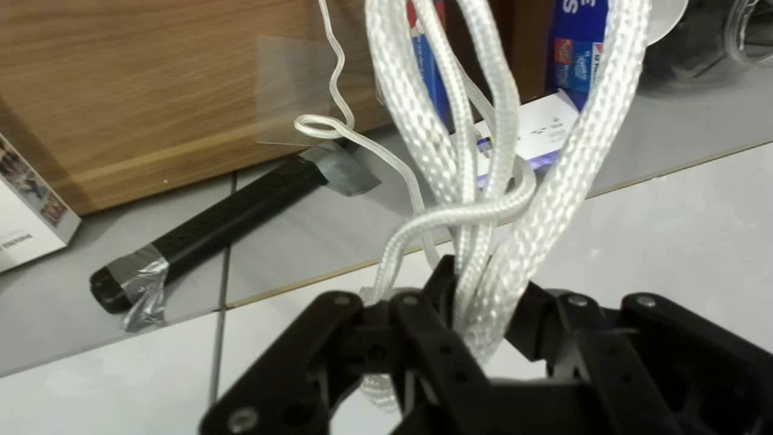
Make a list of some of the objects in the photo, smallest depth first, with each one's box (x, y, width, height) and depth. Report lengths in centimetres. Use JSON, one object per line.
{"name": "blue box", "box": [551, 0, 57, 109], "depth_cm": 39.4}
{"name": "white box", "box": [475, 90, 104, 99], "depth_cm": 42.8}
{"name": "white box", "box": [0, 134, 80, 138], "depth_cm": 50.6}
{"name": "wooden board", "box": [0, 0, 389, 214], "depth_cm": 51.0}
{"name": "clear plastic jar", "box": [645, 0, 128, 84], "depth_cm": 52.7}

